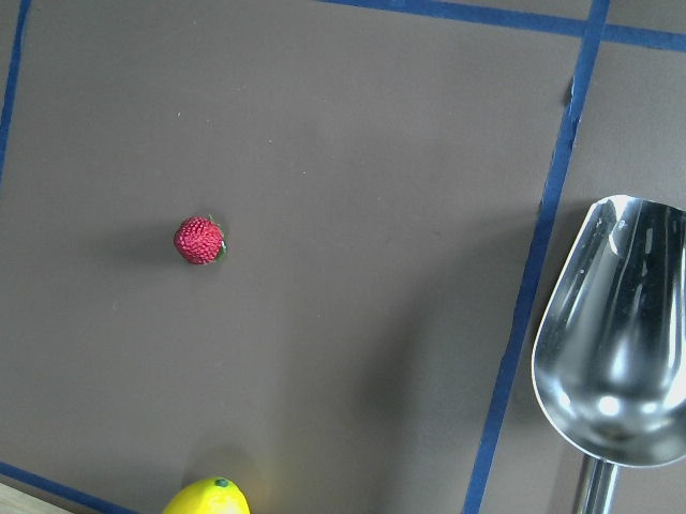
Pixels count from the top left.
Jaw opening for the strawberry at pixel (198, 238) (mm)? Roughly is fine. 30 mm
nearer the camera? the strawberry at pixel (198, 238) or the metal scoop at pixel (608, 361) the metal scoop
